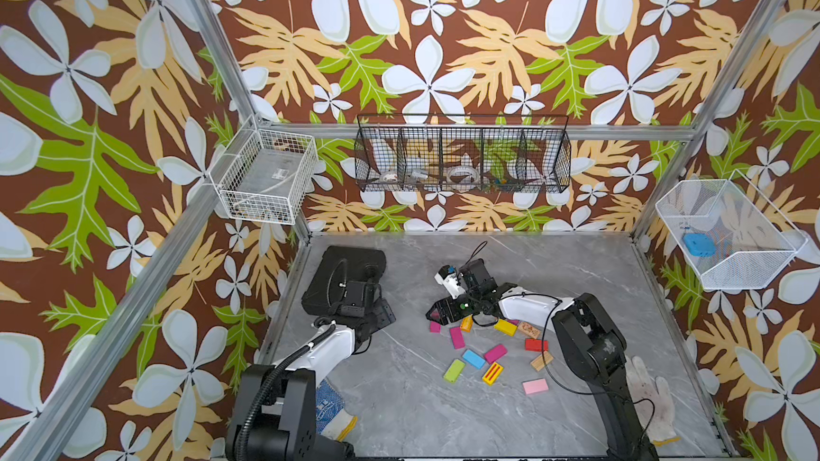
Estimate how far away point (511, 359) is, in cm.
93.8
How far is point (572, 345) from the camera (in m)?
0.58
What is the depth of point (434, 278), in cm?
95.1
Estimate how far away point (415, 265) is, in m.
1.15
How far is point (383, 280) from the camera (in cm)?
109.1
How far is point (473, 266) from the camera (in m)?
0.83
